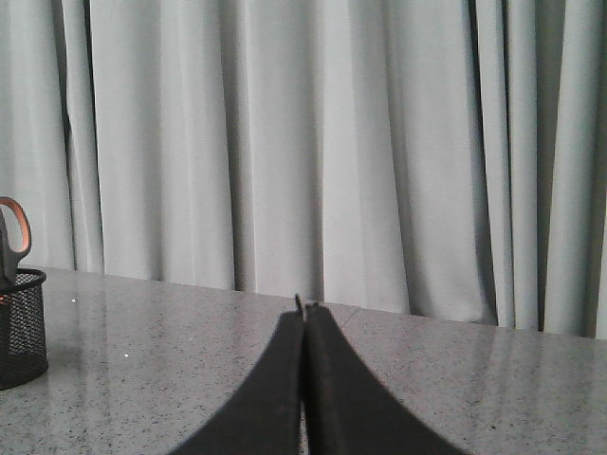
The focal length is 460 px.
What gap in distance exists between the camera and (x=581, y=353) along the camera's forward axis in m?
0.532

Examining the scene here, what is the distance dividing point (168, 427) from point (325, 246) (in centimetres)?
38.9

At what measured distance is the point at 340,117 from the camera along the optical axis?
0.674m

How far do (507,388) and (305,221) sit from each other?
38.1cm

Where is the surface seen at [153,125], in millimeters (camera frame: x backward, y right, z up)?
(-829, -274, 164)

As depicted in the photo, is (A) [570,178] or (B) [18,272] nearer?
(B) [18,272]

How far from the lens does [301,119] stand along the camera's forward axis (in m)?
0.726

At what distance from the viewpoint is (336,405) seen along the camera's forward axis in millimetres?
72

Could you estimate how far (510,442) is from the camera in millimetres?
362

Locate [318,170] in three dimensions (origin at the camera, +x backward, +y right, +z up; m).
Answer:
(-0.736, 0.018, 0.076)

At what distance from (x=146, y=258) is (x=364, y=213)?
0.414 m

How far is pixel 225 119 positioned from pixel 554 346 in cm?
56.9

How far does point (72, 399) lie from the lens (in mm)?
418

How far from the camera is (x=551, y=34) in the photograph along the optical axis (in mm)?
603

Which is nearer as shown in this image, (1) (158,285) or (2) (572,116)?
(2) (572,116)

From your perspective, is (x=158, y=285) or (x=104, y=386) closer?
(x=104, y=386)

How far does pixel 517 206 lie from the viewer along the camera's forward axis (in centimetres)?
62.2
